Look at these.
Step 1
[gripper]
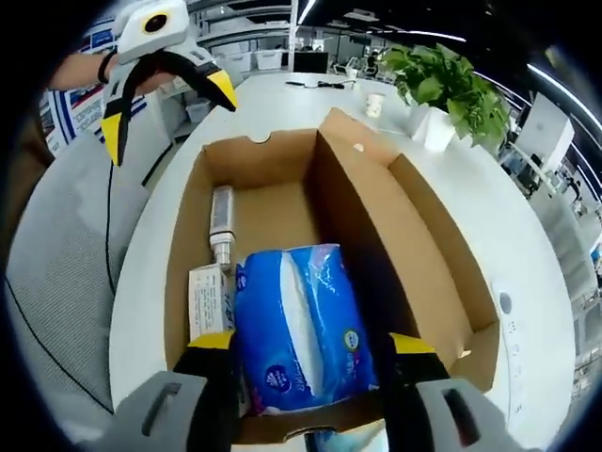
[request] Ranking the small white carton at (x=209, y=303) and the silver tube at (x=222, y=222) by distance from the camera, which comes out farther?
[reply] the silver tube
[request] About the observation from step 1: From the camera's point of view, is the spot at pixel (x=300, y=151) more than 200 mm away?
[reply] yes
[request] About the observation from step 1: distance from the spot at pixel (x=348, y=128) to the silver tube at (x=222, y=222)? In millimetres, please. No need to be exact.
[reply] 203 mm
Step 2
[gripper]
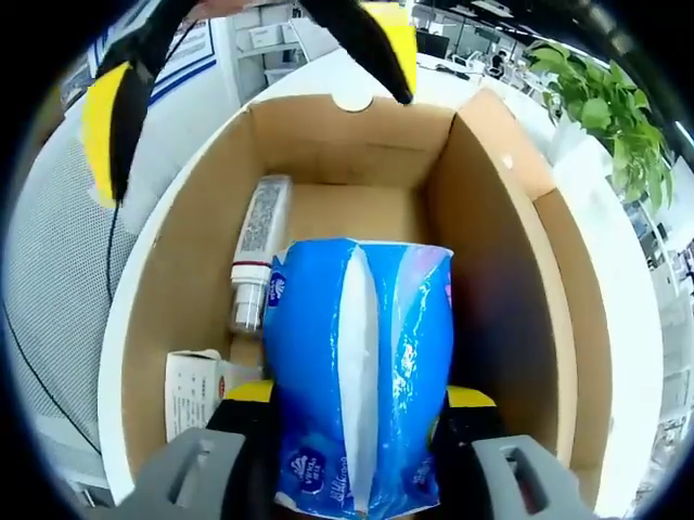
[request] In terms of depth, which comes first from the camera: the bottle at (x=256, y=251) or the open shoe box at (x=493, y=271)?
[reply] the open shoe box
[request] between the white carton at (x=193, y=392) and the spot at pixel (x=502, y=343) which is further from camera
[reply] the spot at pixel (x=502, y=343)
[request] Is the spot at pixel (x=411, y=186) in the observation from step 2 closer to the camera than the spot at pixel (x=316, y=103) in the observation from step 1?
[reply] yes
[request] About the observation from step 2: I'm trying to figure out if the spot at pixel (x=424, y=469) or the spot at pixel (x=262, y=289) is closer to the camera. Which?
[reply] the spot at pixel (x=424, y=469)
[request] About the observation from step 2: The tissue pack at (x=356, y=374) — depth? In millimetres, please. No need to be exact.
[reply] 75 mm
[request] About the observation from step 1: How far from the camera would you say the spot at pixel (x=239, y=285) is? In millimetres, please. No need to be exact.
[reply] 154 mm
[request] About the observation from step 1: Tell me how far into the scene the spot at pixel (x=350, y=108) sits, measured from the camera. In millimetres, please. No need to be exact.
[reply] 540 mm
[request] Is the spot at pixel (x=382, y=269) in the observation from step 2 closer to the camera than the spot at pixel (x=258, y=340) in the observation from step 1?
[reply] yes
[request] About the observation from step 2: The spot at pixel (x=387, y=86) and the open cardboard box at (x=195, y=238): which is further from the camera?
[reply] the open cardboard box at (x=195, y=238)
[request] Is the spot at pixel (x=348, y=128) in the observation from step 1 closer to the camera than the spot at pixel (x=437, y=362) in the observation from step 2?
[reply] no
